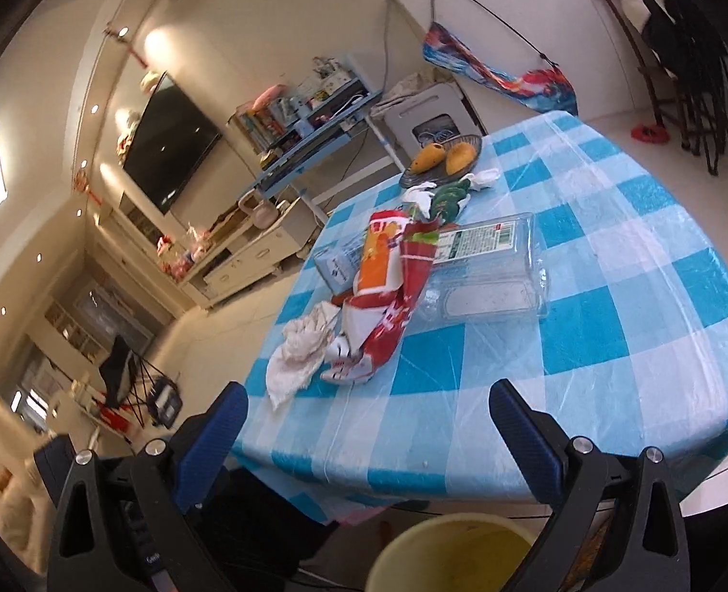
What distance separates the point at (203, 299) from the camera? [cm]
Roughly 243.3cm.
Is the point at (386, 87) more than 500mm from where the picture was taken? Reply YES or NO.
YES
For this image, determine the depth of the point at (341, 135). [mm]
It's roughly 1042mm from the lens.
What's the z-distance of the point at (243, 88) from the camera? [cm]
Roughly 131.2cm from the viewpoint.
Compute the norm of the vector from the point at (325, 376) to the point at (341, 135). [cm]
About 108.6cm.
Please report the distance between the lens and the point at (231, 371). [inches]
Looks like 57.4in.
